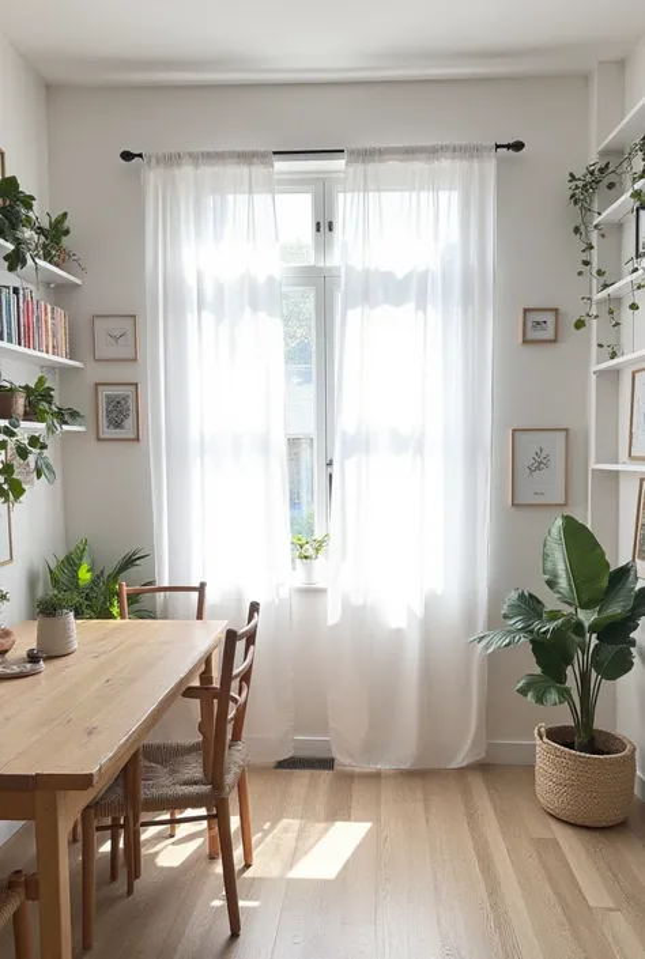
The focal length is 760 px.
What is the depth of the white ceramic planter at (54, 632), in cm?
238.3
